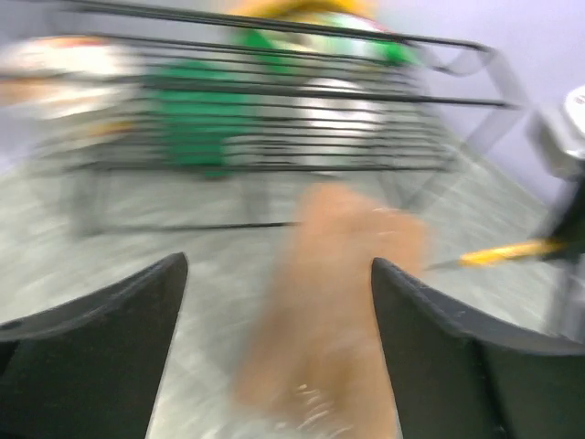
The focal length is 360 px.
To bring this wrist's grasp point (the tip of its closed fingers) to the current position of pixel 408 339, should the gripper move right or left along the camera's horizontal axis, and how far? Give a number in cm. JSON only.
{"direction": "right", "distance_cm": 4.0}

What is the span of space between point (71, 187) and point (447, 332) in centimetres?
49.5

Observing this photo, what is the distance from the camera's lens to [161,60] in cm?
48.4

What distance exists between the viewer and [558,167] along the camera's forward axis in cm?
22.0

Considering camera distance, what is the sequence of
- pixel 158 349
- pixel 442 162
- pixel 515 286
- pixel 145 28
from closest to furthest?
pixel 158 349
pixel 145 28
pixel 515 286
pixel 442 162

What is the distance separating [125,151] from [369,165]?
1.218ft

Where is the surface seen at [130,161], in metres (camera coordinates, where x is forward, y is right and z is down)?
(0.486, -0.220, -0.082)

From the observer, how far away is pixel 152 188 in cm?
48.0

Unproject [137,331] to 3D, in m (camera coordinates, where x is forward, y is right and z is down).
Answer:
(0.106, -0.046, 0.033)

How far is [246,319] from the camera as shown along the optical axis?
1.440ft

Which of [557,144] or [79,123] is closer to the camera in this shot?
[557,144]

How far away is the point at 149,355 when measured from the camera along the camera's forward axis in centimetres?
11.4

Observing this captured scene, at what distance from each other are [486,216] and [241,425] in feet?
1.663

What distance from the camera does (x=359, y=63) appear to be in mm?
587

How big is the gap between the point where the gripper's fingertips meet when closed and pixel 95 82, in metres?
0.262

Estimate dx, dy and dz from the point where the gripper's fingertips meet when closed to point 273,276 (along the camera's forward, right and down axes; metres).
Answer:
(0.320, -0.017, 0.054)

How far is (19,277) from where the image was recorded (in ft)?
1.298

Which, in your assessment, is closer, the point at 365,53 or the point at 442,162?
the point at 365,53

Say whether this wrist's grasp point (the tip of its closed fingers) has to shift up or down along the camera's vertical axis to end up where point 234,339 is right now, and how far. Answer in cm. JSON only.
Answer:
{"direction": "down", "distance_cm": 12.3}

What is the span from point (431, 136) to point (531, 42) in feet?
0.657

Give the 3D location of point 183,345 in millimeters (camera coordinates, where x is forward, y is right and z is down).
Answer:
(409, -124, 142)

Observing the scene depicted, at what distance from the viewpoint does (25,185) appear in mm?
439

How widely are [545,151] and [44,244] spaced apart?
496 millimetres

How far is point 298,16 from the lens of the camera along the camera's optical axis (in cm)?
56.4

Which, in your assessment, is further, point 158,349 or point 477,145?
point 477,145

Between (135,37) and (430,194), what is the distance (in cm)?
49.3

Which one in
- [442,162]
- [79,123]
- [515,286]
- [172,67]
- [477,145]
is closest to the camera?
[79,123]
